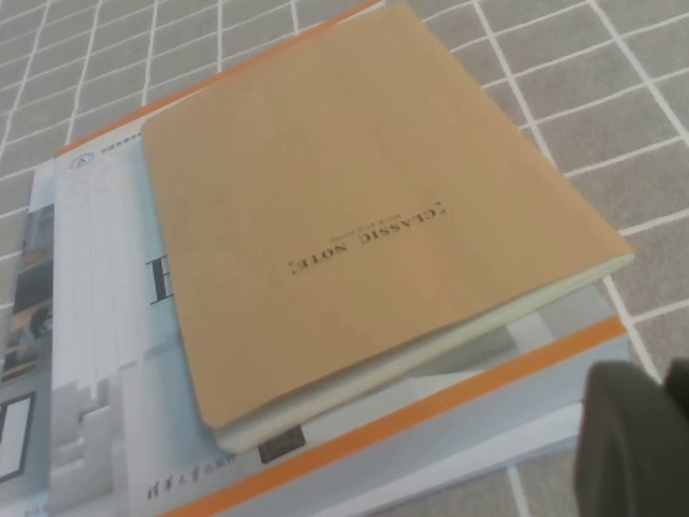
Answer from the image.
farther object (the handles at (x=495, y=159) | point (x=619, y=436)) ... Can't see any handles.
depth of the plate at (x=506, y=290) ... Not in frame.
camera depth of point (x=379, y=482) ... 27.6 centimeters.
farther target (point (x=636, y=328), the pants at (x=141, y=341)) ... Pants not visible.
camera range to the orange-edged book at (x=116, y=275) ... 38.1 centimeters.
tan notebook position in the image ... (x=350, y=171)
